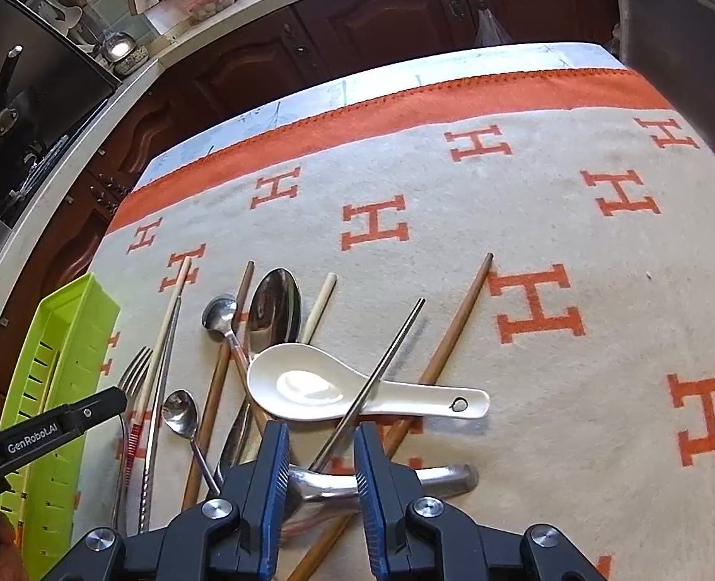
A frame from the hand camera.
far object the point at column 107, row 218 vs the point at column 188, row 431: The point at column 107, row 218
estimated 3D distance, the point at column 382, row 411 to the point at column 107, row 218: 653 millimetres
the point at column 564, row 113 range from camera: 272 millimetres
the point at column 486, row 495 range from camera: 146 millimetres
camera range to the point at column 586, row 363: 163 millimetres
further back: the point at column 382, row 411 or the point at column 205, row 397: The point at column 205, row 397
